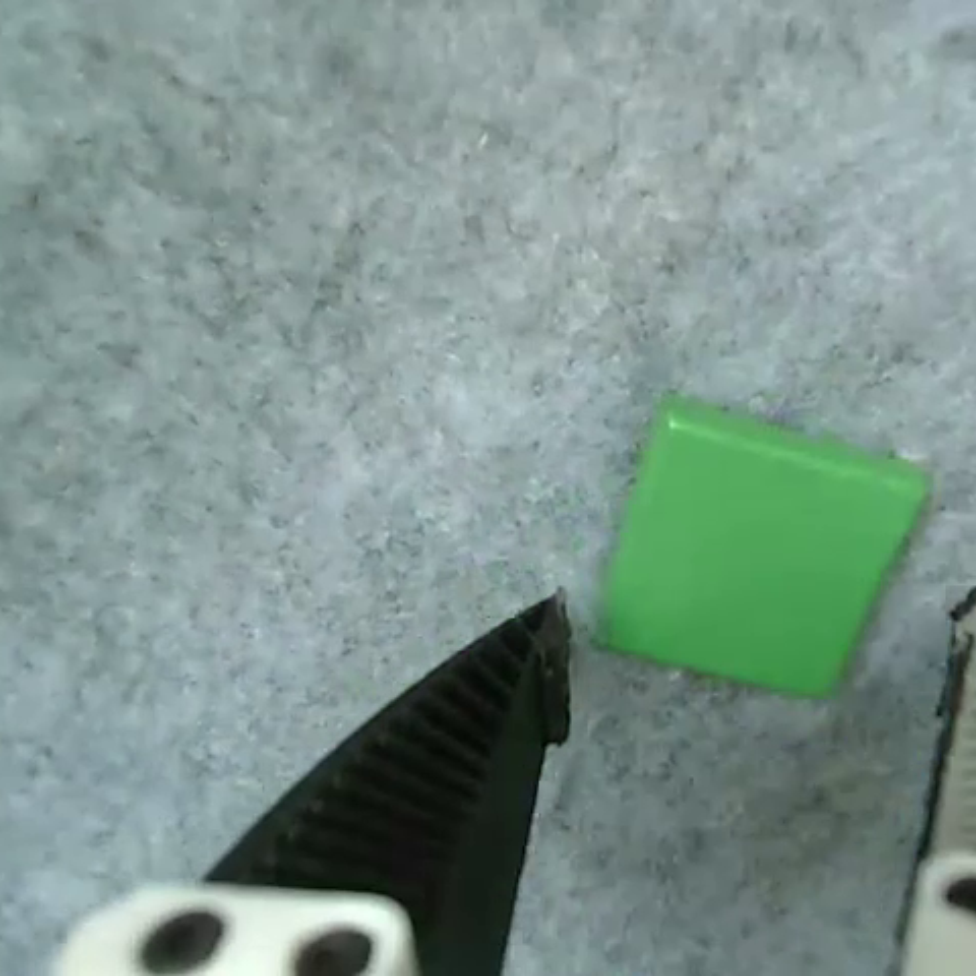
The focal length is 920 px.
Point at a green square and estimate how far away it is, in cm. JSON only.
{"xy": [763, 537], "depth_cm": 11.7}
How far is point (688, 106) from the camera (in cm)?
10.5
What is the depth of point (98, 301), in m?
0.116
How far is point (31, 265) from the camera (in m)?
0.114
